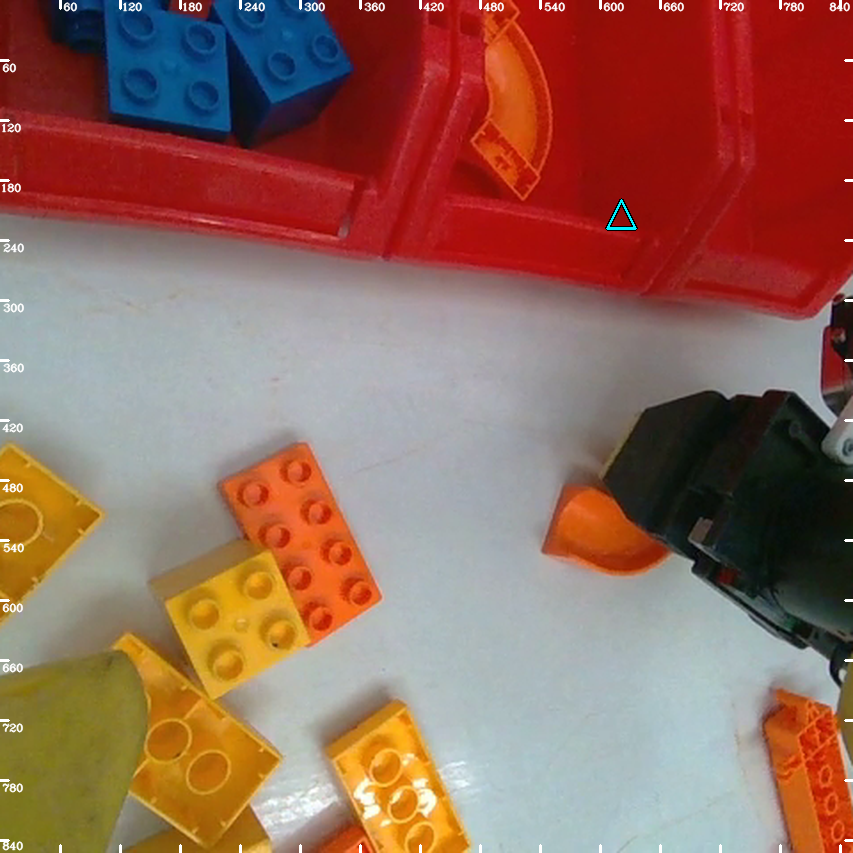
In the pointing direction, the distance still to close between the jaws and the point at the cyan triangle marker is 23.7 cm.
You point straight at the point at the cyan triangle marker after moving 5.7 cm right and 2.5 cm up.
